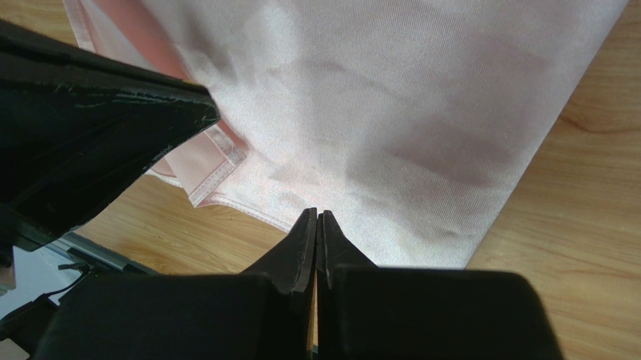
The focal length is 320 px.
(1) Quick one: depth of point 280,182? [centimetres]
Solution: Close to 18.9 centimetres.
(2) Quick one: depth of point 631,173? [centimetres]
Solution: Close to 10.8 centimetres.
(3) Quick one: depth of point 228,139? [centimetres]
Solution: Close to 18.3 centimetres.
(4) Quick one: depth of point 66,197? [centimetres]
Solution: Close to 12.0 centimetres.
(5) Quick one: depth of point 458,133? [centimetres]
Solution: Close to 12.7 centimetres.
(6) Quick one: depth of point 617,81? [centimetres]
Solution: Close to 9.6 centimetres.
